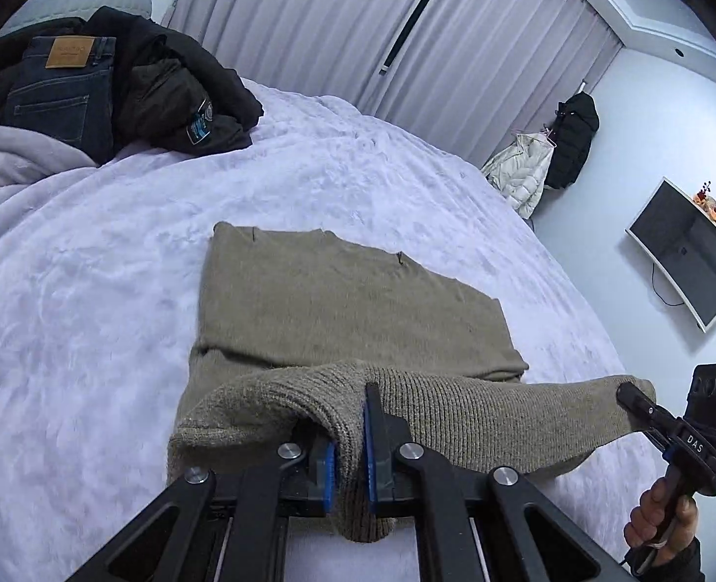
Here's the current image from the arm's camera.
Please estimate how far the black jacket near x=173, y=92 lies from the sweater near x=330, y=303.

~469 mm.

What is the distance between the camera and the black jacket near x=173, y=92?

~371 mm.

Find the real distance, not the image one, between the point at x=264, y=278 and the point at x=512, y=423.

~277 mm.

